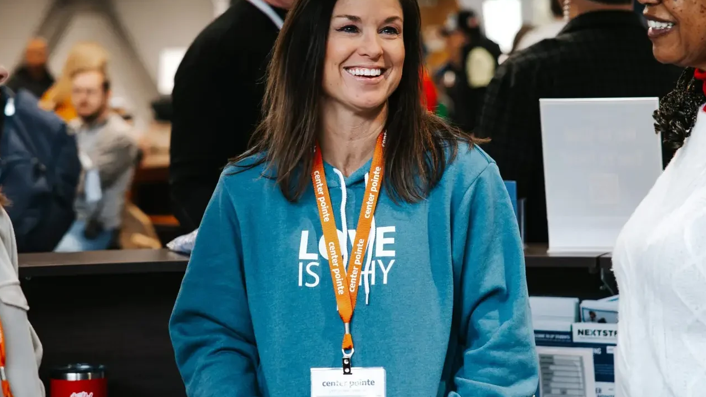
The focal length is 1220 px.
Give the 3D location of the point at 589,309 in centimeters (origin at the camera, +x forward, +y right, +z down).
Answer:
(306, 60, 28)

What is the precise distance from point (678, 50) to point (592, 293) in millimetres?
1424

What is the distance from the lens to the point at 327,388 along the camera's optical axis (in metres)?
2.12

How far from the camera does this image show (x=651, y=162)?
3.09 m

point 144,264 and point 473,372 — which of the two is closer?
point 473,372

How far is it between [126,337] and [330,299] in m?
1.27

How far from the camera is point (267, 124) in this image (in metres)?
2.37

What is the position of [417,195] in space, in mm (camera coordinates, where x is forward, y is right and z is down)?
(2207, 117, -6)

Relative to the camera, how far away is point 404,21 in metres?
2.40

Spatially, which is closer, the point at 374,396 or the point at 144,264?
the point at 374,396

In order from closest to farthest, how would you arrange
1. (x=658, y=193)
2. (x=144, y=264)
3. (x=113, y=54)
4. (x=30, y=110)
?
(x=658, y=193), (x=144, y=264), (x=30, y=110), (x=113, y=54)

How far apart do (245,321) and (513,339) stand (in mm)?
499

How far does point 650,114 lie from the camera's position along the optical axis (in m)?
3.08

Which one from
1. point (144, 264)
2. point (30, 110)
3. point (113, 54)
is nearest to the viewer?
point (144, 264)

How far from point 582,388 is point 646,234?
1.24 metres

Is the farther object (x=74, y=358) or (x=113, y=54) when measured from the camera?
(x=113, y=54)

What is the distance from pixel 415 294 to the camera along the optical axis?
7.08 ft

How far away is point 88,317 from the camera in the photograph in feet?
10.7

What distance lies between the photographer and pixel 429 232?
2.21 meters

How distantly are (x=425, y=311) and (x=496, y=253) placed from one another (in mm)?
179

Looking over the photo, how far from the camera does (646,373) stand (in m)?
1.89

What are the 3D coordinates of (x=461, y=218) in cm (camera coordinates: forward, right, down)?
(222, 20, 4)

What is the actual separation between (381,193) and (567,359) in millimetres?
1047
